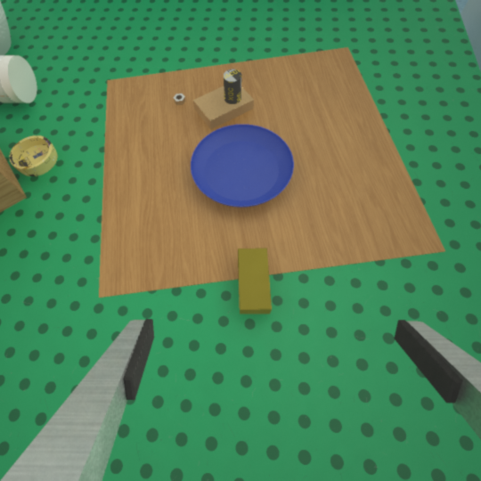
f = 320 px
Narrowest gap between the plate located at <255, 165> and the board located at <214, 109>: 2 cm
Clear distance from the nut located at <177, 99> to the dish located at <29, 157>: 20 cm
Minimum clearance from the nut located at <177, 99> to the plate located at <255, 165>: 9 cm
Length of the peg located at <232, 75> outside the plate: 4 cm
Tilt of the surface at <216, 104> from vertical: 90°
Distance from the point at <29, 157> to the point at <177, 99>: 24 cm
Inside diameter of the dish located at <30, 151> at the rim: 5 cm
